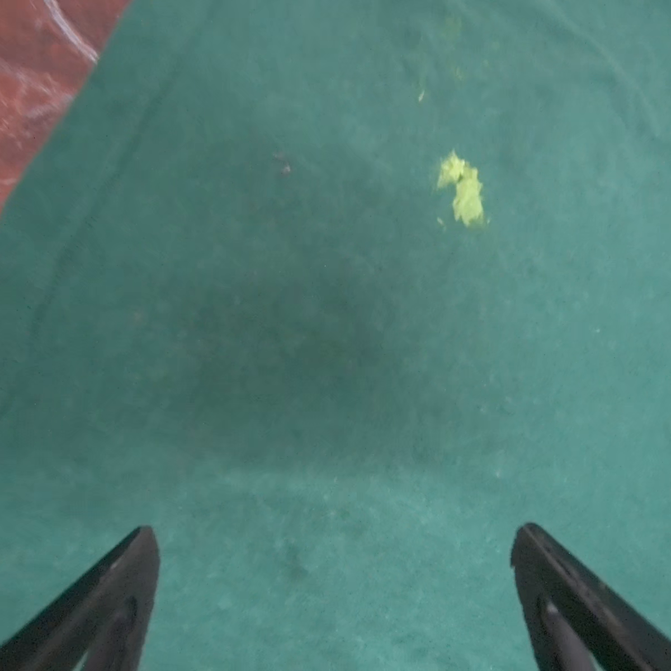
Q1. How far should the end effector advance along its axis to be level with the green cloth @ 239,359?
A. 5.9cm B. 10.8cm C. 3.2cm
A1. A. 5.9cm

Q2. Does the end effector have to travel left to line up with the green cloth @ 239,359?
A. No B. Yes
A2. B. Yes

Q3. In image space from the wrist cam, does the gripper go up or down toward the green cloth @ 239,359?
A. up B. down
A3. A. up

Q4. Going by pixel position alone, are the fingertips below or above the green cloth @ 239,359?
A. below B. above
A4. A. below

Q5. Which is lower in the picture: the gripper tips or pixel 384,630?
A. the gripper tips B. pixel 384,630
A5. B. pixel 384,630

